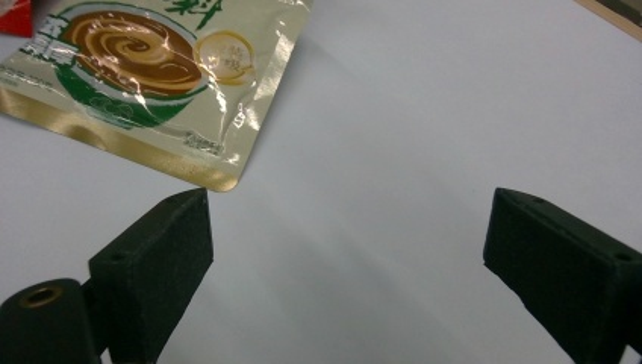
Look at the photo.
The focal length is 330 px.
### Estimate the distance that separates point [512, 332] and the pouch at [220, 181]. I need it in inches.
Close to 5.5 inches.

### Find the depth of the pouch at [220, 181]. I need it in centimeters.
The camera is 14.5 centimeters from the pouch at [220, 181].

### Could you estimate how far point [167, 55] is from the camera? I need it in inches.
Approximately 6.1 inches.

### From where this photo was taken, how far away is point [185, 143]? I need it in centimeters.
Point [185, 143] sits about 14.4 centimeters away.

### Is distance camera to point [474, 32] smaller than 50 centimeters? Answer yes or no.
Yes

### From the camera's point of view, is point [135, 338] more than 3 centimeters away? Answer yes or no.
Yes

